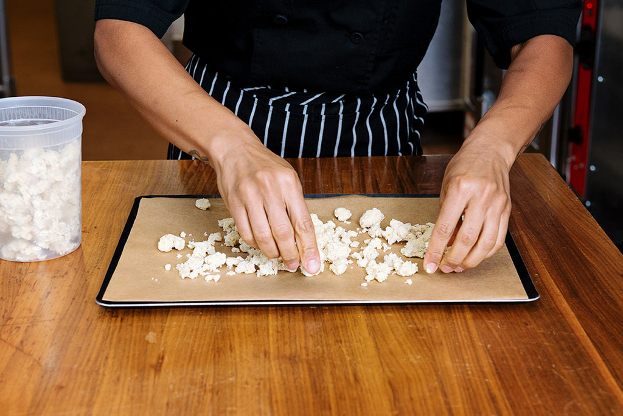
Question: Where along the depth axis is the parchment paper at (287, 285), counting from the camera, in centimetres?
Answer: That's 100.5 centimetres.

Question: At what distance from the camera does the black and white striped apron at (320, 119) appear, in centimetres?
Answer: Estimated at 135.2 centimetres.

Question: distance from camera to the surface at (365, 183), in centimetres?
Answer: I'd estimate 126.1 centimetres.

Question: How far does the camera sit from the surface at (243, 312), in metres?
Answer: The camera is 0.971 metres from the surface at (243, 312).

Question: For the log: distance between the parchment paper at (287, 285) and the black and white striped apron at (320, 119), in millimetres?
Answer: Looks like 401 millimetres.

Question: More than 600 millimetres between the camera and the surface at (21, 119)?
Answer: yes

